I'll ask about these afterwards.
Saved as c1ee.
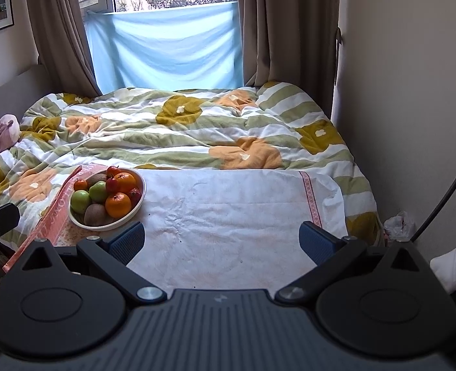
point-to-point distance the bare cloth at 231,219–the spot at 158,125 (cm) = 81.8
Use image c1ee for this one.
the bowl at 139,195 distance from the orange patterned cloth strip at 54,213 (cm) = 24.4
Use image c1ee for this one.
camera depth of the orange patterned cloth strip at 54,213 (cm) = 48.9
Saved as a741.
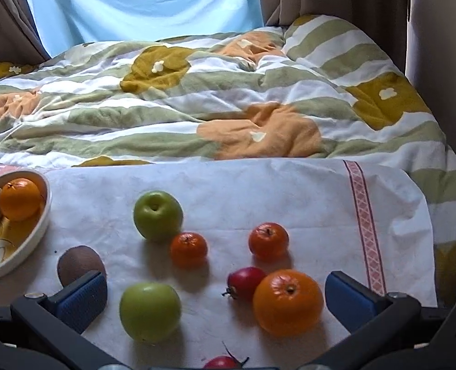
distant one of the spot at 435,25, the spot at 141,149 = spot at 435,25
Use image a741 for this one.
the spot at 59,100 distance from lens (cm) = 105.4
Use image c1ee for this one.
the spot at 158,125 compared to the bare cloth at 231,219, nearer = bare cloth at 231,219
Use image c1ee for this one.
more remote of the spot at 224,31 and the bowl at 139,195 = spot at 224,31
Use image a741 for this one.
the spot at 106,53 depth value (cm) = 120.4
